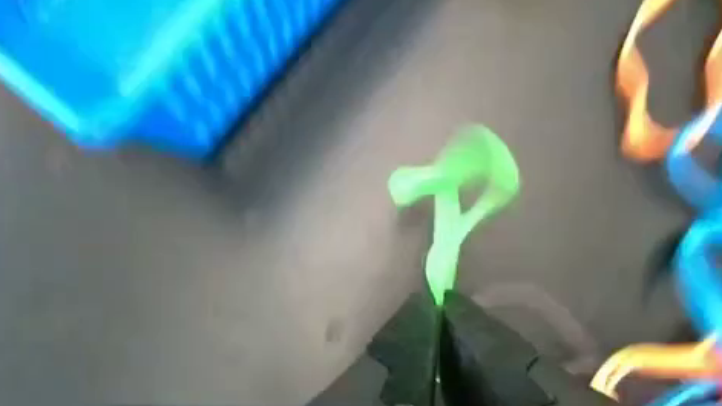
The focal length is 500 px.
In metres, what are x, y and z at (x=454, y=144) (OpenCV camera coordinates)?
(0.031, -0.019, 0.165)

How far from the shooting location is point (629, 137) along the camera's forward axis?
0.526 feet

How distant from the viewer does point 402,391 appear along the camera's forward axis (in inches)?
2.45

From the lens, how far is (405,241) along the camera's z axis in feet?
0.518

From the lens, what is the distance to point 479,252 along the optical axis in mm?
155

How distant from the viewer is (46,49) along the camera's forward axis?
18.0 centimetres

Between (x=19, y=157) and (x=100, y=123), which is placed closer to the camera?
(x=100, y=123)

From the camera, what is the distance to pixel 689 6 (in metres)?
0.172

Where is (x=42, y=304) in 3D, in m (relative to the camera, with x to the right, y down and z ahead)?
(-0.103, 0.033, 0.161)

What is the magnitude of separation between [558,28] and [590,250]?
0.257ft

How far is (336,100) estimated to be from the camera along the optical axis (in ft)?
0.564

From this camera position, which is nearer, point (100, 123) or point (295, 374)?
point (100, 123)

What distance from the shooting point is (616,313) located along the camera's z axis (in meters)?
0.147

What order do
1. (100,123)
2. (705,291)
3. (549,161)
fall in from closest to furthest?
(100,123), (705,291), (549,161)

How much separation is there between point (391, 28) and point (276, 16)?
1.94 inches

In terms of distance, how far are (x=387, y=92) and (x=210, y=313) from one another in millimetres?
93

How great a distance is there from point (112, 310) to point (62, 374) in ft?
0.081
